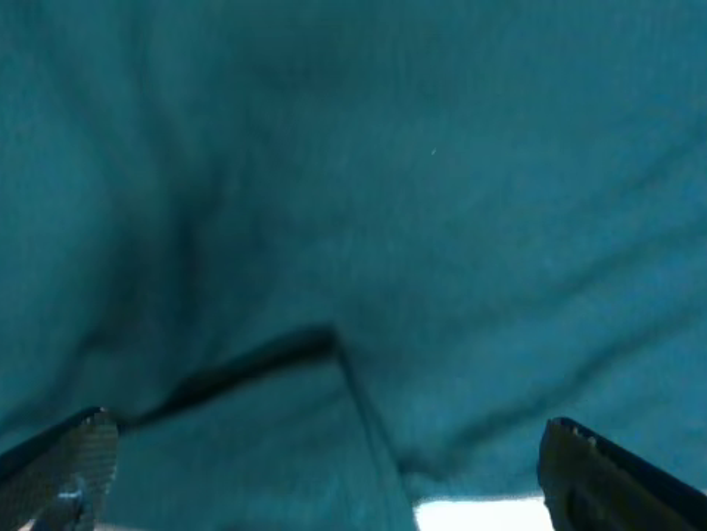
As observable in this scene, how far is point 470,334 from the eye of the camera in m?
0.203

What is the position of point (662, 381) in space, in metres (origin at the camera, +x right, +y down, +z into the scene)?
(0.138, 0.052, 0.220)

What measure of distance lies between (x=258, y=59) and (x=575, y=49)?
0.384 feet

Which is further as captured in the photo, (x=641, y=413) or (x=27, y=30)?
(x=641, y=413)

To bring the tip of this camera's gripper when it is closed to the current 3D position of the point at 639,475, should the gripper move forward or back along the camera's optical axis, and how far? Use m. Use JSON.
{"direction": "back", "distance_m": 0.025}

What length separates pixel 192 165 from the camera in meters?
0.174

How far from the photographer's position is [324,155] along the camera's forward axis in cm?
17.9

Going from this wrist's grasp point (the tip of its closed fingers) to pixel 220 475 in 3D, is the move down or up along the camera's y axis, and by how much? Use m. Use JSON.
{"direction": "down", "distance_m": 0.056}

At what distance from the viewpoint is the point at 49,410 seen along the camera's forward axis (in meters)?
0.189

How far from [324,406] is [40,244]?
0.129m

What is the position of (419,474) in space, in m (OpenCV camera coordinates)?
(0.029, 0.094, 0.216)

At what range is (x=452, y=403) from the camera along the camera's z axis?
0.210m

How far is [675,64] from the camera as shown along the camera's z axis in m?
0.186

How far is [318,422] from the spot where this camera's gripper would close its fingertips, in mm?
112

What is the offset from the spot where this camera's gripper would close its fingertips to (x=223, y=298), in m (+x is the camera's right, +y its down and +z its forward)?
(-0.046, -0.021, 0.092)

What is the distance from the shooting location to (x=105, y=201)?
17.3 centimetres

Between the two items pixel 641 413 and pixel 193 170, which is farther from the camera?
pixel 641 413

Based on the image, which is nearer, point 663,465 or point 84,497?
point 84,497

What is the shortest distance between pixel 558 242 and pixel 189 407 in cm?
16.6

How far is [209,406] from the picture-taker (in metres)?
0.195

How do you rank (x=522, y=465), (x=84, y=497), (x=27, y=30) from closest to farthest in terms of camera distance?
1. (x=84, y=497)
2. (x=27, y=30)
3. (x=522, y=465)

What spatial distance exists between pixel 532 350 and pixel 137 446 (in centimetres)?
17.2

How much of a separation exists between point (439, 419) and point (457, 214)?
0.294 ft

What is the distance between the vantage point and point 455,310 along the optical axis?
20.0 centimetres

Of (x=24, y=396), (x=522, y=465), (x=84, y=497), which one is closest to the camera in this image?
(x=84, y=497)

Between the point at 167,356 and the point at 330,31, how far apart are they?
139mm

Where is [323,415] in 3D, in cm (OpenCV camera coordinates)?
(-1.3, 6.3, 20.2)
